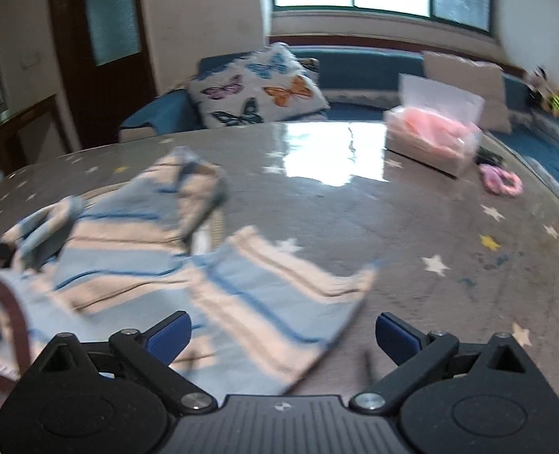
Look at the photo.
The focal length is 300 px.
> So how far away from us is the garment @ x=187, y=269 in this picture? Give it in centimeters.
22.7 centimeters
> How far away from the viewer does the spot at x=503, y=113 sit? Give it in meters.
1.322 meters
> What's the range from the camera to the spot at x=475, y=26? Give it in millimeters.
1720 millimeters
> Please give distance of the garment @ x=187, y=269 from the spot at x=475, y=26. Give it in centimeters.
297.6 centimeters
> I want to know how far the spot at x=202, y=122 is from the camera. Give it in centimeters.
148.2 centimeters
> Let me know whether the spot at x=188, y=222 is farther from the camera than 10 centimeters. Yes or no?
yes
